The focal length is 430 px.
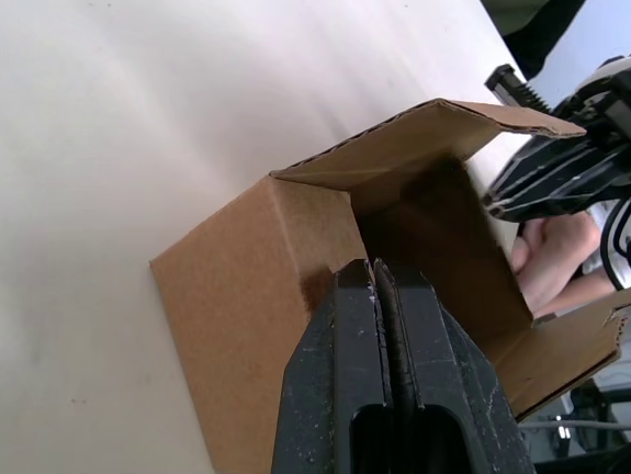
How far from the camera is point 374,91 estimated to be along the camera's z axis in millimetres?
288

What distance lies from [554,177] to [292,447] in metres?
0.145

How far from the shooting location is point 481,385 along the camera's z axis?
0.061 metres

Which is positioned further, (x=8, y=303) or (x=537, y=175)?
(x=537, y=175)

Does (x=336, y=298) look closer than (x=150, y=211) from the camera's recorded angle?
Yes

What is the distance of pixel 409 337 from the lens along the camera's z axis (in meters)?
0.065

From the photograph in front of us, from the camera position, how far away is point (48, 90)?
136 millimetres

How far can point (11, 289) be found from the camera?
0.107 m

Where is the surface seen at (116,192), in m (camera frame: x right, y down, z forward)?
(-0.062, -0.014, 0.137)

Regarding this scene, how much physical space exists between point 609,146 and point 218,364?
174 mm

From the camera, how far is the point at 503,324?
163 millimetres

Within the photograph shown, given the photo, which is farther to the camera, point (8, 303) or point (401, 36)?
point (401, 36)

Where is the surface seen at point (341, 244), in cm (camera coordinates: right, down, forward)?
(0.7, 0.2, 11.2)

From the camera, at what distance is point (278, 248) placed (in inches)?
3.88

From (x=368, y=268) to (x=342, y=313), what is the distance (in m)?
0.025

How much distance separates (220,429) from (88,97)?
0.373 ft

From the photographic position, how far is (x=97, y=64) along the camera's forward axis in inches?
5.99

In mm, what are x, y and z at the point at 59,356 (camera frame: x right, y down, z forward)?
(-64, 30, 108)

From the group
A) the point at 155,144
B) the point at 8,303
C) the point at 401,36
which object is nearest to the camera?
the point at 8,303

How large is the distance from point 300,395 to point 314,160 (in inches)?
2.21

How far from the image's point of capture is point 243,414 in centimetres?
11.2

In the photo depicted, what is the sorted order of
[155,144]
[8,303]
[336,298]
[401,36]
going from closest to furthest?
[336,298] < [8,303] < [155,144] < [401,36]

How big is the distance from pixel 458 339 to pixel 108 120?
13.3 centimetres
